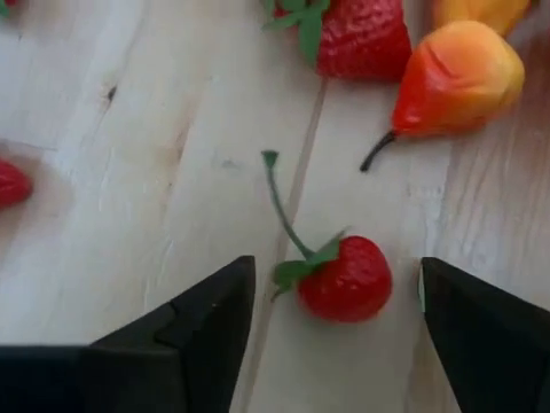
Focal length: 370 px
Where is the green stem at x=270, y=155 left-right relative to the gripper fingers, and how far in mm? Use signs: + is right. Answer: -21
The fruit at x=464, y=75 sits on which side of the fingers, left or right? Answer: right
How far should the end effector advance along its axis to be level with the green stem at x=270, y=155 in mm? Answer: 26
In the wrist-mounted camera's picture, how far above or below the tool's aim does the green stem at x=270, y=155 appear in mm? Count up as positive. Answer: 29
vertical gripper-frame offset to the fruit at x=464, y=75 in mm? Use signs: + is up. Answer: 54
How far does the strawberry at x=342, y=275 sit from the gripper fingertips in mm? Answer: 12
